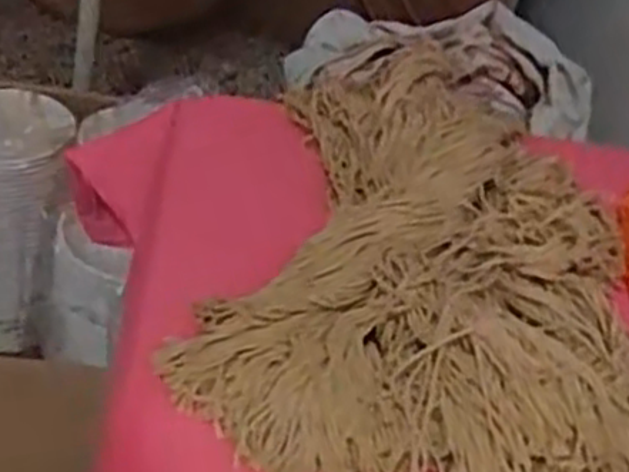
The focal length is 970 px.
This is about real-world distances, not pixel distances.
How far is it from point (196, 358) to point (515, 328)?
15.0 cm

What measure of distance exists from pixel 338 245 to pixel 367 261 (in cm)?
1.8

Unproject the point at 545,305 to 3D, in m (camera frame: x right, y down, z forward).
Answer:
(0.117, 0.035, 0.515)

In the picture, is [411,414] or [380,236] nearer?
[411,414]

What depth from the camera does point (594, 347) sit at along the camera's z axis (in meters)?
0.505

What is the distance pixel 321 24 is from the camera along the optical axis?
135.0 cm

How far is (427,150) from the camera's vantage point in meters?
0.574

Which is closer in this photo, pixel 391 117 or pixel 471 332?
pixel 471 332

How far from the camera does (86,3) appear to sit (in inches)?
86.90

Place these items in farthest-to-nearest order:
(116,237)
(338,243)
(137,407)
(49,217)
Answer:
(49,217) → (116,237) → (338,243) → (137,407)

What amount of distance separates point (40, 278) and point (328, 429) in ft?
2.672

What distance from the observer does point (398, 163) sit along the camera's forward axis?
0.572 metres

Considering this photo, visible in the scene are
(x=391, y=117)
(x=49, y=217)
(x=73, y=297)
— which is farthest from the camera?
(x=49, y=217)

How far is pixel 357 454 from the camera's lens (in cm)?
44.2

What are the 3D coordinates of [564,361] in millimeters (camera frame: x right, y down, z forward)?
(116, 58, 476)

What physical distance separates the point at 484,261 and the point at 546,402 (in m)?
0.095

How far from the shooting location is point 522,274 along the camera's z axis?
20.63 inches

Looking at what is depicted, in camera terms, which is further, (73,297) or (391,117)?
(73,297)

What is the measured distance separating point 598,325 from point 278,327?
0.540ft

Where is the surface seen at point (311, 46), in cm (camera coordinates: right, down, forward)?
(-0.3, -26.3, 133.4)

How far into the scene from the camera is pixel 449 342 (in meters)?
0.453

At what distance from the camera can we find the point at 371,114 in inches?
24.90
